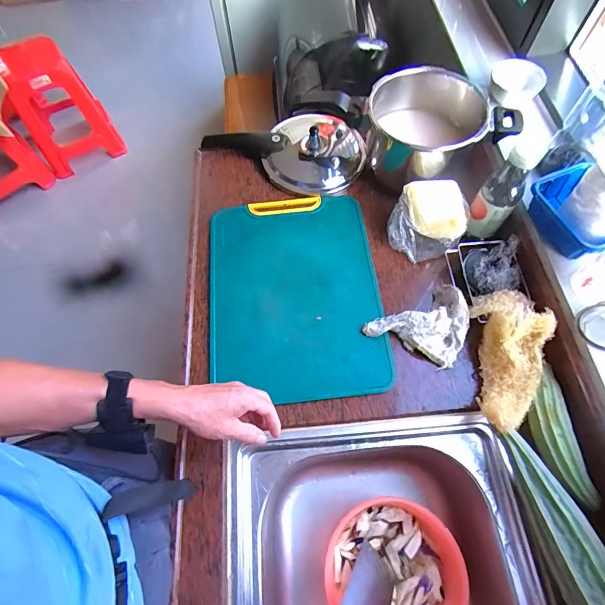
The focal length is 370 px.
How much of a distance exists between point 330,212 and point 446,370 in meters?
0.361

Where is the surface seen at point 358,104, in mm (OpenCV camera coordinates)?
(101, -357, 664)

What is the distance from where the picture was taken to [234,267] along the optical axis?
70.2cm

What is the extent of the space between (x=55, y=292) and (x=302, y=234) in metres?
1.847

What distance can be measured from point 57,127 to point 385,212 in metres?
2.123

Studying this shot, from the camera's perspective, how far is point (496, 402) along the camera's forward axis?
0.517m

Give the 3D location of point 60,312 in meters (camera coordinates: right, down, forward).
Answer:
(-1.343, 0.056, 2.045)

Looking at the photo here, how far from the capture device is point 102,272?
1.994m

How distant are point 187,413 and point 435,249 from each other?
503mm

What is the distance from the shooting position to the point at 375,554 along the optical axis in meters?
0.627

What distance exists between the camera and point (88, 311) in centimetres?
207.9

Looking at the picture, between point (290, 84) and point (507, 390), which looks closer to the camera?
point (507, 390)

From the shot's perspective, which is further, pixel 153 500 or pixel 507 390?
pixel 507 390

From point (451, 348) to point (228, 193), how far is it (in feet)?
1.788

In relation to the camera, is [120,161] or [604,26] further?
[120,161]

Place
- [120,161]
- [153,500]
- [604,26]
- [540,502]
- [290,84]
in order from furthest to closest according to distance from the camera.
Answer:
[120,161] > [290,84] > [604,26] > [540,502] > [153,500]

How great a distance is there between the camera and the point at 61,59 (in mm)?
1581

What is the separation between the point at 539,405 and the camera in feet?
1.763

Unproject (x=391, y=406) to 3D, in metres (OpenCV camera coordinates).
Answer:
(0.140, 0.162, 0.578)

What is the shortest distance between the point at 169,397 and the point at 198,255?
361 millimetres

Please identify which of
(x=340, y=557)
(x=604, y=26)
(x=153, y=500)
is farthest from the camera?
(x=604, y=26)

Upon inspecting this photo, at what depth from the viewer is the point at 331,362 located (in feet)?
1.977

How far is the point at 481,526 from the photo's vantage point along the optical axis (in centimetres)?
64.7
